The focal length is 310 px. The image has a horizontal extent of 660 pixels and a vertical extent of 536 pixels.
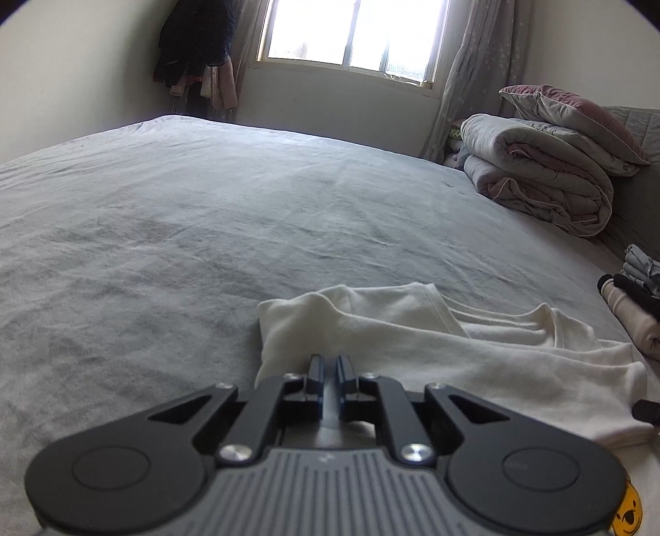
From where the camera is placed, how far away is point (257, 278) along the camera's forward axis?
23.3cm

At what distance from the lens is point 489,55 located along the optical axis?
4.995ft

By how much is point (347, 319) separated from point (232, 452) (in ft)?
0.383

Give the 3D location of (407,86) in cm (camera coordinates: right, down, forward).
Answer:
(61.0, -151.8, 187.1)

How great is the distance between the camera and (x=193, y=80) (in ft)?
5.542

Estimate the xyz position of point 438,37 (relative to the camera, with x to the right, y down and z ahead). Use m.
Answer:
(0.877, -1.957, 1.657)

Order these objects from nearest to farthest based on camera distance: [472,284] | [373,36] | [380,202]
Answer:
[472,284] < [380,202] < [373,36]

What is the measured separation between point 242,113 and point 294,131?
1.497 feet

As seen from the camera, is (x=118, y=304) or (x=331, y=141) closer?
(x=118, y=304)

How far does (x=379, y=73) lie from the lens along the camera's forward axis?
1.905 m

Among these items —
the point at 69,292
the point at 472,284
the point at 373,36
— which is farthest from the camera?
the point at 373,36

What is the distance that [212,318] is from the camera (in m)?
0.186

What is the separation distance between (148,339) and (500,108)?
2519 millimetres

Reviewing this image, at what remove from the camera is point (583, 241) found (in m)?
0.672

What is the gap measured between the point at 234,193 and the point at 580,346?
457mm

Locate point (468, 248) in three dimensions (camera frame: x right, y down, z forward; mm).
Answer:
(193, -57, 382)

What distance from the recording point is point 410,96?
6.232 ft

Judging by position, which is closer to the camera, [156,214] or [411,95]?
[156,214]

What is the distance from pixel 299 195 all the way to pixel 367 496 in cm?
42.2

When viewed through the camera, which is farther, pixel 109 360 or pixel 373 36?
pixel 373 36

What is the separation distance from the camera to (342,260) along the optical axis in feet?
0.928

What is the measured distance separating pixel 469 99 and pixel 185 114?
212.1cm

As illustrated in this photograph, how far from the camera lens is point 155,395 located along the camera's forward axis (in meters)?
0.130
